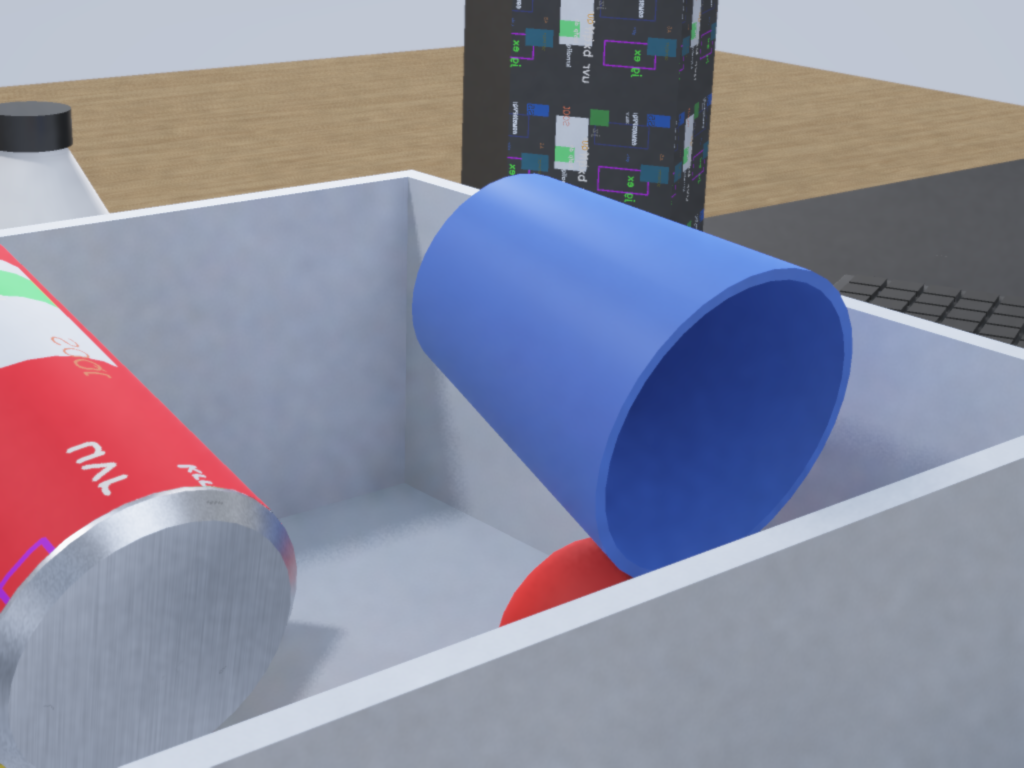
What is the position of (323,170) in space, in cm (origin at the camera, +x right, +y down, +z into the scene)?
(-45.1, -51.1, 416.4)

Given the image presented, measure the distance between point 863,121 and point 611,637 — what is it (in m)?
4.880

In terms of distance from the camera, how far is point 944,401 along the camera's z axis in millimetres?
458

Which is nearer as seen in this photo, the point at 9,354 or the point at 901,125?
the point at 9,354

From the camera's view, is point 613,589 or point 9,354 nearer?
point 613,589

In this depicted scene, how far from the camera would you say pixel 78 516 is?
300mm

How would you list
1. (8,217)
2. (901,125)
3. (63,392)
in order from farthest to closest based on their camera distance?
1. (901,125)
2. (8,217)
3. (63,392)

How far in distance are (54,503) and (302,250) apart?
0.299 meters

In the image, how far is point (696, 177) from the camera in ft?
2.492

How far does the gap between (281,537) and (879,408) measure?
0.678ft

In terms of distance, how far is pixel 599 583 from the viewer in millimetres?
429

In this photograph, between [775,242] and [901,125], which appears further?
[901,125]

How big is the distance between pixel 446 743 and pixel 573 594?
6.09 inches

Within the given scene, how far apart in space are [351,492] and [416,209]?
107 millimetres

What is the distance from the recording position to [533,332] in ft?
1.349

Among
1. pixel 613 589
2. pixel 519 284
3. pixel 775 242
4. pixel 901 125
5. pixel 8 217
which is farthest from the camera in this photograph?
pixel 901 125

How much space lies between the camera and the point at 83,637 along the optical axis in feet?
0.998

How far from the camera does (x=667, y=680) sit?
31.1 cm

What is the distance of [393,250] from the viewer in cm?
62.1

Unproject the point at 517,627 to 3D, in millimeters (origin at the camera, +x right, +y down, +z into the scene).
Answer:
(1, 41, 290)

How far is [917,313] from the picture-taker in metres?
0.841

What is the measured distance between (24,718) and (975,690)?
20.5cm

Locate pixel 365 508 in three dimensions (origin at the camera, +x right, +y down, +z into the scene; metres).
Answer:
(-0.053, 0.045, 0.630)
